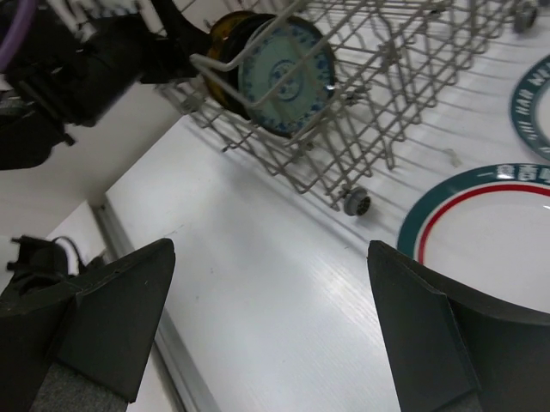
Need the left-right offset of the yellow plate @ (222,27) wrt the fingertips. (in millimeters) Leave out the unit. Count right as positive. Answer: -80
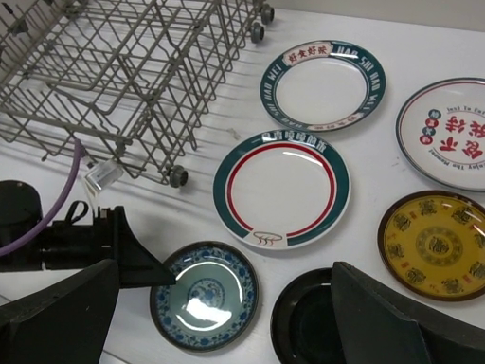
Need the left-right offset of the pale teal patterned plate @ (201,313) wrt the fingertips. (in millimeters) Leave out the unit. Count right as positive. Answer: -44
